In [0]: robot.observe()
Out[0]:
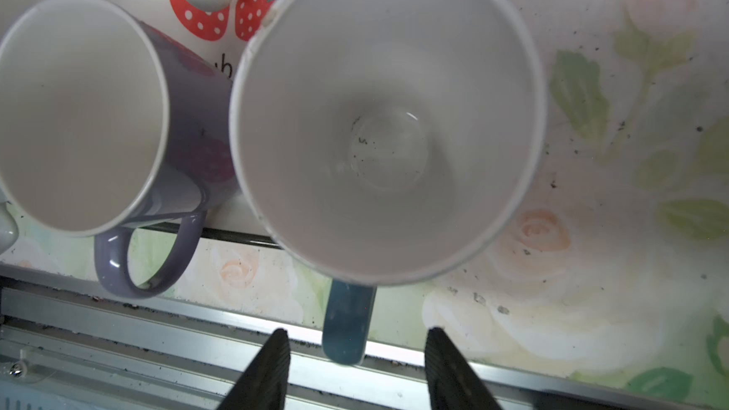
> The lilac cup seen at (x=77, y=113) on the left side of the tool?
Yes
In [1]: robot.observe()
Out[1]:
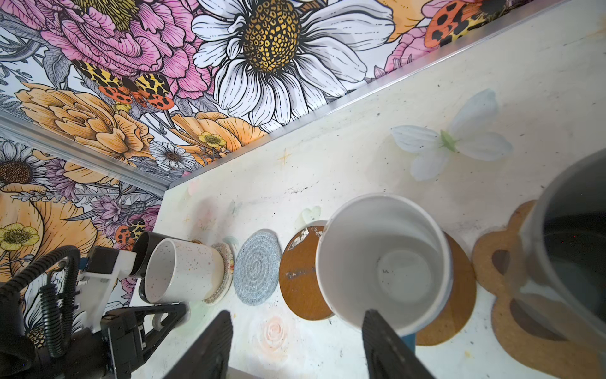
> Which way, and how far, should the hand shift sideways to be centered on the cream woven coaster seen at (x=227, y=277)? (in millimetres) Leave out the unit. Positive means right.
-118
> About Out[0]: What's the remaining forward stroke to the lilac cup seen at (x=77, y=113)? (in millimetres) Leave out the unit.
80
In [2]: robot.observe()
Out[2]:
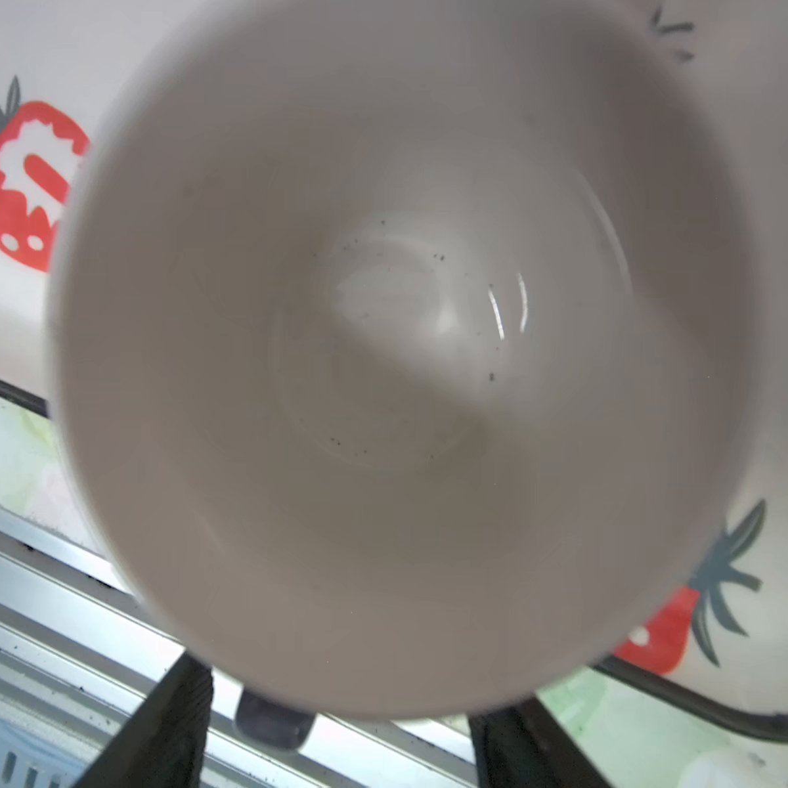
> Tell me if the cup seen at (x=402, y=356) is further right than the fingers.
Yes
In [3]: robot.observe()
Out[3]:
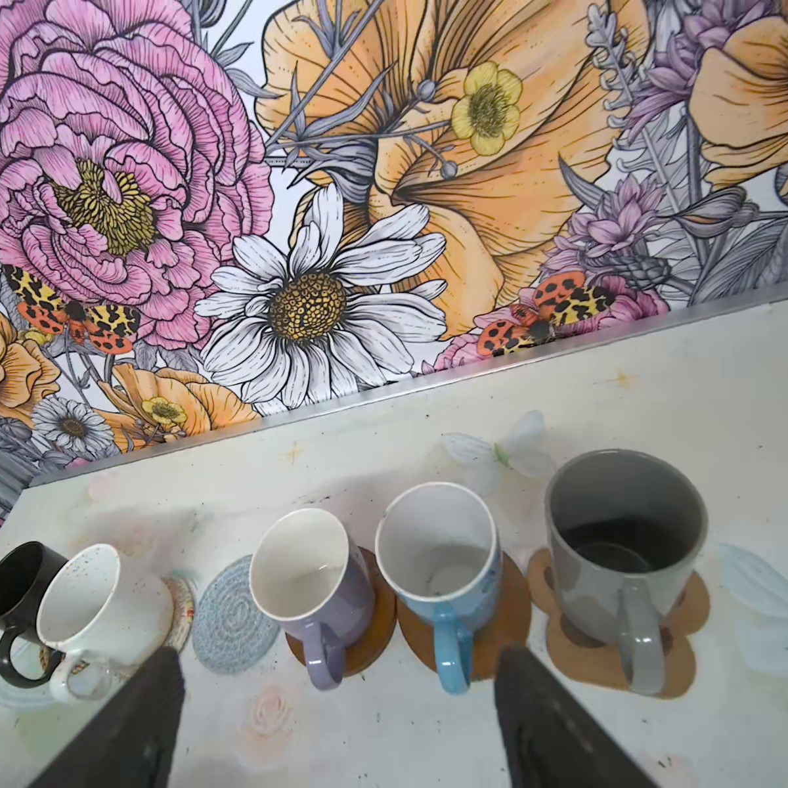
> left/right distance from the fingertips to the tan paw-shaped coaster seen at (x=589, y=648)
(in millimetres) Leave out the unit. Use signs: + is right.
+185
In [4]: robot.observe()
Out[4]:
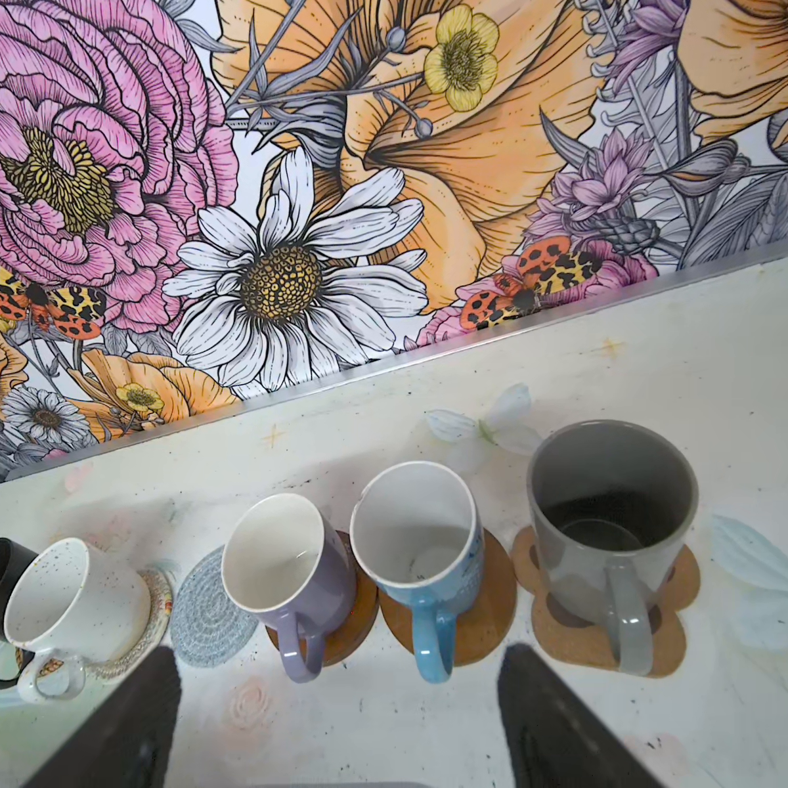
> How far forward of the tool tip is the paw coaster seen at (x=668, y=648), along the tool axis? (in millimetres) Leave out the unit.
126
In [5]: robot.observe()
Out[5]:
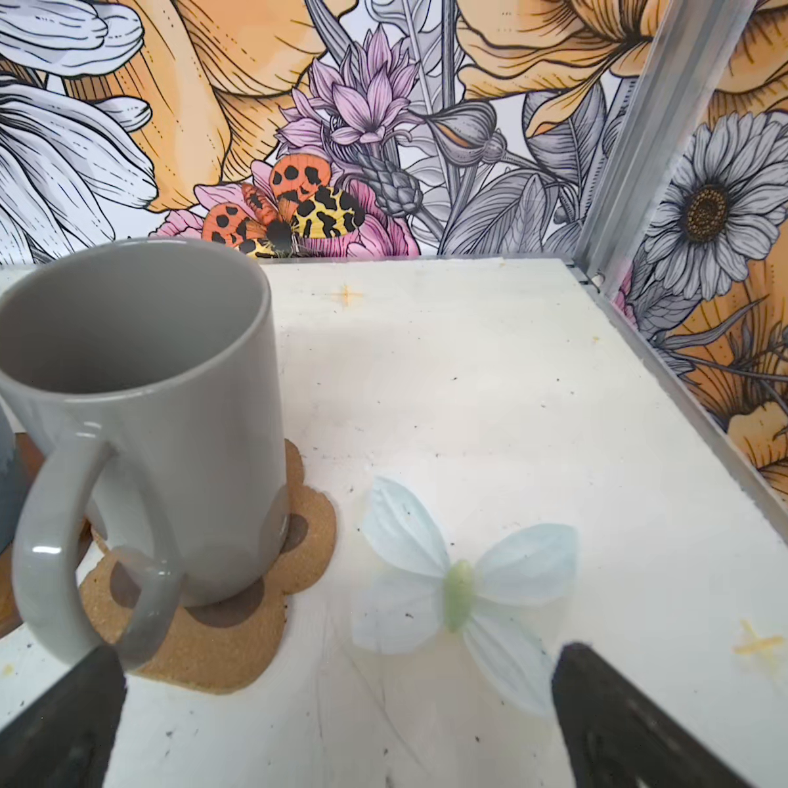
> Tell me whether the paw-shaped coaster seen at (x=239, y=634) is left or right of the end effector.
left
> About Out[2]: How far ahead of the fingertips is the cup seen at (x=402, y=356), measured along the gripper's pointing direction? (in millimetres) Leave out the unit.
61
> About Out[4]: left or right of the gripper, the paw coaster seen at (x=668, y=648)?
right
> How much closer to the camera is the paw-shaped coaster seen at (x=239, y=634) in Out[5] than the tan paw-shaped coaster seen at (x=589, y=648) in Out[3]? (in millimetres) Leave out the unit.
139
